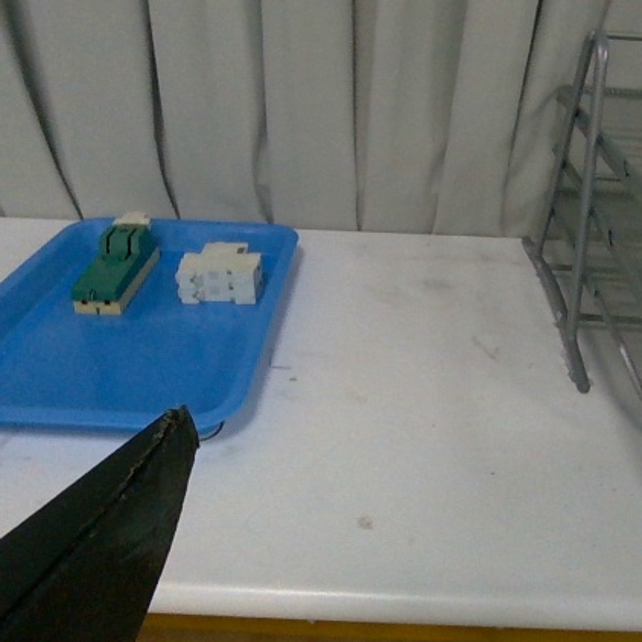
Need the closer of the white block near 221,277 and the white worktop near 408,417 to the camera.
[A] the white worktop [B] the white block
A
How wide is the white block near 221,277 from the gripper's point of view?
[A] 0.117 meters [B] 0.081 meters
B
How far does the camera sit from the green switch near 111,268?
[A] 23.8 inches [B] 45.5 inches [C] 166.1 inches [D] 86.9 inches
A
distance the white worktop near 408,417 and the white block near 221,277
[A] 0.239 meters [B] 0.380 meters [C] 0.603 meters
A
